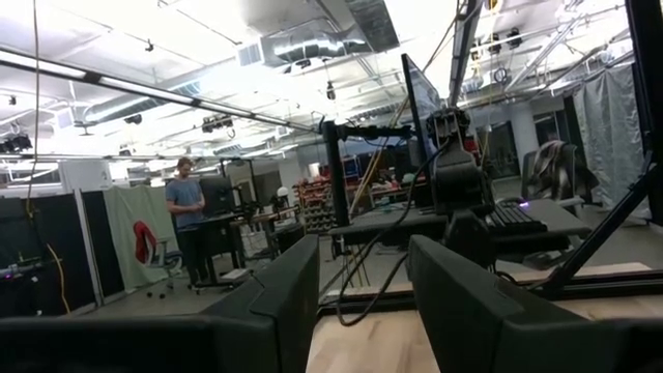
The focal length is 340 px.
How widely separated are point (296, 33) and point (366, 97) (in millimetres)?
2078

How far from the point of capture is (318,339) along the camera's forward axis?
2.342 ft

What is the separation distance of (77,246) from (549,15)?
254.40 inches

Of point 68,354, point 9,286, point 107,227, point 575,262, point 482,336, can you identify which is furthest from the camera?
point 107,227

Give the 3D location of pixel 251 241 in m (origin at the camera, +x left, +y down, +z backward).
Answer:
(1.133, 0.709, -4.564)

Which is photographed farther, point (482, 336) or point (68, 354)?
point (482, 336)

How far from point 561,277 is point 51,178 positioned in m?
5.280

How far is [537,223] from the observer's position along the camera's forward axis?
0.999 meters

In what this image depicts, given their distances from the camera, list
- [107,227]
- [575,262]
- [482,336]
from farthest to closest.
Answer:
[107,227] → [575,262] → [482,336]

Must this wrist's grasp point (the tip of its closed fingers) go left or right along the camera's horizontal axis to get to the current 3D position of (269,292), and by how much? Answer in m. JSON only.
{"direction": "left", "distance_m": 0.023}

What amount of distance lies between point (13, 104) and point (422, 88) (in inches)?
184.29

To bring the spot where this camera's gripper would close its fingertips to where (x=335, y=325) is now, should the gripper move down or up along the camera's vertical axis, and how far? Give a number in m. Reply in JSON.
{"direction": "down", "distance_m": 0.289}

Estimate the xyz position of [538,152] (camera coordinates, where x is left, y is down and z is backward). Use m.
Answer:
(-1.542, -0.280, -2.520)

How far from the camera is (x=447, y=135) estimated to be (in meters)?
0.481

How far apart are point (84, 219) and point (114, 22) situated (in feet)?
7.789

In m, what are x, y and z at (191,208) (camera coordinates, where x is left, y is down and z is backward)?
(1.802, 0.239, -4.204)

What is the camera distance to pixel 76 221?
155.47 inches

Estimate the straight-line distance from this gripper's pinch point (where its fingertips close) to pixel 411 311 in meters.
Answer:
0.708

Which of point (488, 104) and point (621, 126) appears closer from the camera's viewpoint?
point (621, 126)

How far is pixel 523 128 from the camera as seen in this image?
5117 mm

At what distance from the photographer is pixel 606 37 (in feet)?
14.717

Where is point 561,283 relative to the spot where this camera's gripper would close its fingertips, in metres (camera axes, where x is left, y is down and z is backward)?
(-0.465, 0.177, -0.584)

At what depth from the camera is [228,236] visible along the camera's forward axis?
4.383 meters

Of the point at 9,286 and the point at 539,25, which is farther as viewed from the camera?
the point at 539,25

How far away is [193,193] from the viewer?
4.252 metres

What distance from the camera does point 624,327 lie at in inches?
1.38

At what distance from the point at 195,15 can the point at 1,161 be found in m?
2.976
